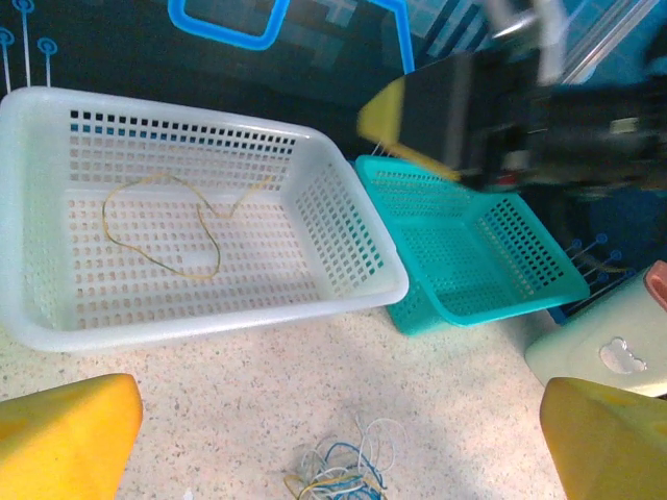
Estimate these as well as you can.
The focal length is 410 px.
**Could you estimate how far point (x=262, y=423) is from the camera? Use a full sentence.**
The distance from the camera to point (x=262, y=423) comes out to 377 mm.

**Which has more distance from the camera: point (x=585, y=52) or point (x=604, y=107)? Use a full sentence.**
In terms of distance to the camera, between point (x=604, y=107) and point (x=585, y=52) the larger belongs to point (x=585, y=52).

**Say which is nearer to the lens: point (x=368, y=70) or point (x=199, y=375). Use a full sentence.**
Looking at point (x=368, y=70) and point (x=199, y=375), the camera sits closer to point (x=199, y=375).

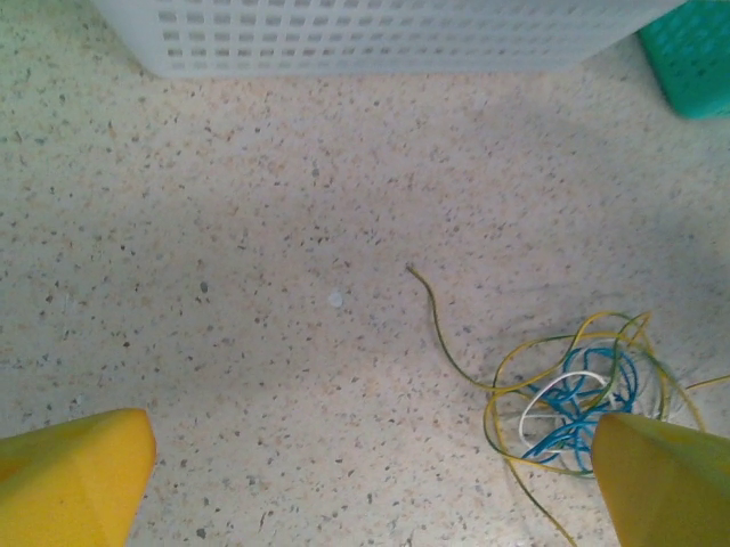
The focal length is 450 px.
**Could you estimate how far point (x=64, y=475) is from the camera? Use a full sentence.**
The distance from the camera to point (x=64, y=475) comes out to 69 mm.

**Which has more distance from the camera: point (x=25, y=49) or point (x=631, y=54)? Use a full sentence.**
In terms of distance to the camera, between point (x=631, y=54) and point (x=25, y=49) the larger belongs to point (x=631, y=54).

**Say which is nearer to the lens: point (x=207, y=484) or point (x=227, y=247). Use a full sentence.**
Looking at point (x=207, y=484) and point (x=227, y=247), the camera sits closer to point (x=207, y=484).

